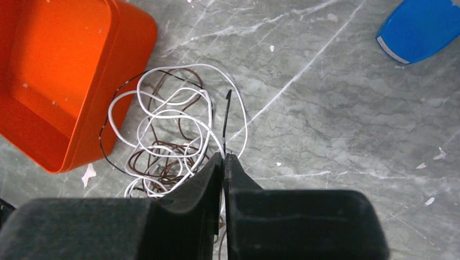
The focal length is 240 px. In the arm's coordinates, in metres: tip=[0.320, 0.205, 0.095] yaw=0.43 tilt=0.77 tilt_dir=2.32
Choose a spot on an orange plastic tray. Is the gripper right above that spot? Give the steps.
Orange plastic tray: at (77, 44)
Going straight down, the gripper lands at: (254, 135)
Error right in the picture ≈ -0.207 m
Error up in the picture ≈ 0.096 m
Picture right, in the arm's axes = (cos(yaw), sin(yaw)) = (cos(0.43), sin(0.43)) = (0.909, 0.417)
Picture up, in the arm's axes = (-sin(yaw), cos(yaw)) = (-0.417, 0.909)
Move = error right * picture right + error up * picture up = -0.207 * (0.909, 0.417) + 0.096 * (-0.417, 0.909) = (-0.228, 0.001) m
New position = tip + move = (0.320, 0.205) + (-0.228, 0.001) = (0.092, 0.206) m
Distance to move = sqrt((-0.228)^2 + 0.001^2) = 0.228 m
Lined up (within 0.02 m)? 0.228 >= 0.02, so no
